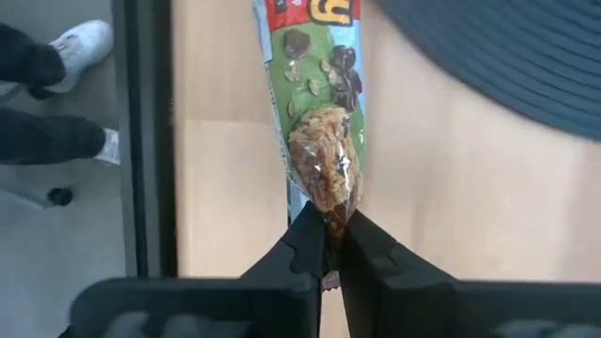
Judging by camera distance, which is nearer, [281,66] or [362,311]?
[362,311]

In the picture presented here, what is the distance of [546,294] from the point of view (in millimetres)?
34

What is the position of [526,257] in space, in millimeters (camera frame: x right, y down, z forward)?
(106, 42, 140)

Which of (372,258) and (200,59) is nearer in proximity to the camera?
(372,258)

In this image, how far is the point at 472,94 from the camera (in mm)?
131

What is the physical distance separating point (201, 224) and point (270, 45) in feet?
0.32

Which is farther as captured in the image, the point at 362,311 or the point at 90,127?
the point at 90,127

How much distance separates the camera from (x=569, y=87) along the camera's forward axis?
12.6 centimetres

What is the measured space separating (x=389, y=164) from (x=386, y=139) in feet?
0.04

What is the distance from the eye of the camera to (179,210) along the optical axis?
6.06 inches

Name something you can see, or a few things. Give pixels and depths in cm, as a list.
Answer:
- black frame rail [150,141]: 14.5 cm

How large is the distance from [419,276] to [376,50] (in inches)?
4.10

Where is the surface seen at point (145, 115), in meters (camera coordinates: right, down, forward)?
(-0.073, -0.025, 0.142)

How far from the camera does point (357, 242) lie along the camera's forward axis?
0.07 meters

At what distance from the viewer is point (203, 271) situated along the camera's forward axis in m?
0.16

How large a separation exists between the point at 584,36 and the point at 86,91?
1233 millimetres

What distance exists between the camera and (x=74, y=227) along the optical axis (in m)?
1.09

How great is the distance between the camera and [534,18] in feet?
0.41
